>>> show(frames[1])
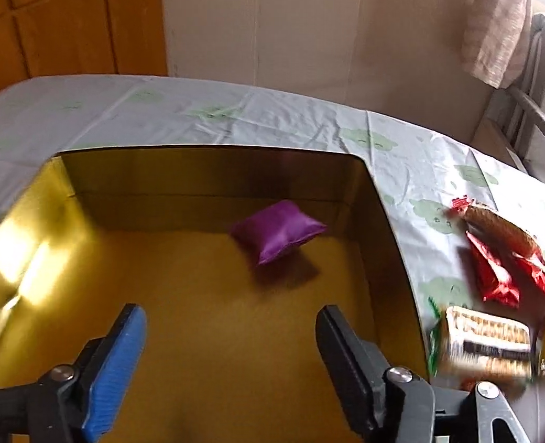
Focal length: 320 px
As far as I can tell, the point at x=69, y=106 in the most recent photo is 40.1 cm from the camera.
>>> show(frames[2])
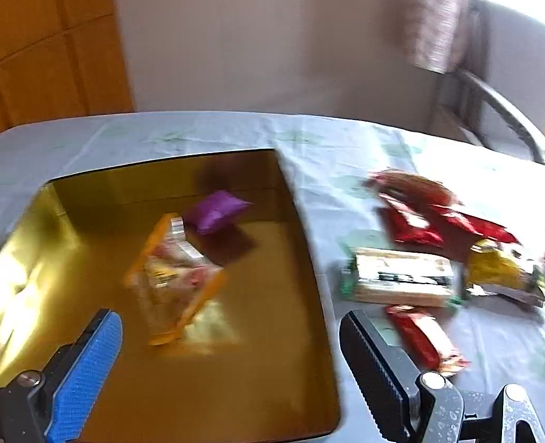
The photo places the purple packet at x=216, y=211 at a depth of 29.3 cm.
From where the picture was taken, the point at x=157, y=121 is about 50.8 cm away.
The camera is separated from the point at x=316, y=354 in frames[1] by 19.1 cm.
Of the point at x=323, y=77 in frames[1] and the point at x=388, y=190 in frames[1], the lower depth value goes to the point at x=388, y=190 in frames[1].
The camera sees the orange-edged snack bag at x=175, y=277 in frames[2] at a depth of 22.7 cm.
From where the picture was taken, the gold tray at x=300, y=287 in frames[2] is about 26.5 cm away.
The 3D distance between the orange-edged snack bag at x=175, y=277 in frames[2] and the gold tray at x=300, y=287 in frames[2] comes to 10.3 cm.
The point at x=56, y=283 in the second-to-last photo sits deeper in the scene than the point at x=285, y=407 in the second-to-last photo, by 3.9 cm.
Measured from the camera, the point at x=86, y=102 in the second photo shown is 102.2 cm away.
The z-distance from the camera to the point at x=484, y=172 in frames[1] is 36.6 cm.
